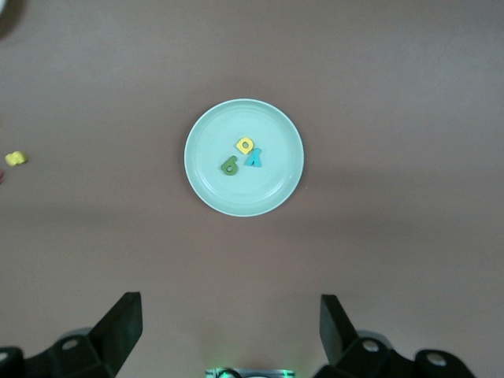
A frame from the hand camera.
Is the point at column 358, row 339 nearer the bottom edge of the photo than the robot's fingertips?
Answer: Yes.
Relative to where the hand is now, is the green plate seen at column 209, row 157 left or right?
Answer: Left.
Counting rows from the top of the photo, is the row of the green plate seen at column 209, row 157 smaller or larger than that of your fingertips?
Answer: Smaller.
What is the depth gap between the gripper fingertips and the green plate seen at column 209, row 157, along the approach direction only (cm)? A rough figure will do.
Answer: Approximately 37 centimeters.
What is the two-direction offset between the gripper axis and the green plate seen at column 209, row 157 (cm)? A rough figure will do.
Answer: Left: 6 centimeters, then up: 7 centimeters.
